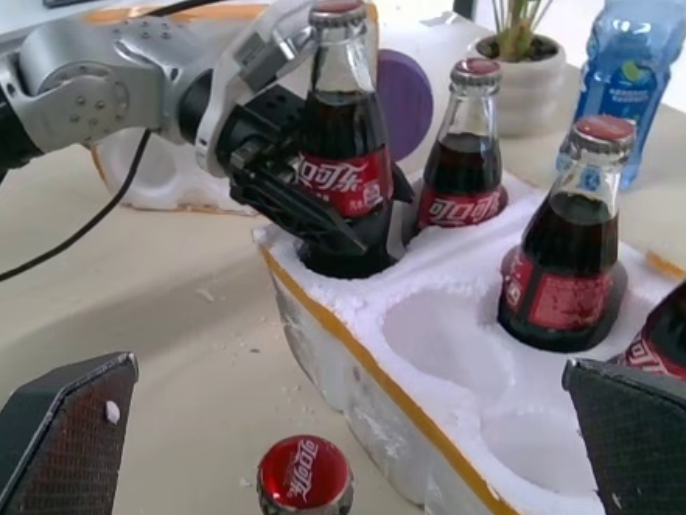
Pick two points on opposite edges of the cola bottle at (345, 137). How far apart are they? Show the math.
Physical size ≈ 4.5 cm
Edge pixels: (299, 137), (385, 137)
Size in pixels = 385 - 299 = 86 px
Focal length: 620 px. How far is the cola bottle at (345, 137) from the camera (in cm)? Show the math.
Distance from the camera = focal length * physical size / size in pixels = 620 * 4.5 / 86 = 32.4 cm
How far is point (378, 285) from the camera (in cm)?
34.5
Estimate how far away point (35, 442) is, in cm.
6.8
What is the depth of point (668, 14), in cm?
48.5
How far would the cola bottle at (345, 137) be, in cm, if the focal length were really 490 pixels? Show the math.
Distance from the camera = focal length * physical size / size in pixels = 490 * 4.5 / 86 = 25.6 cm
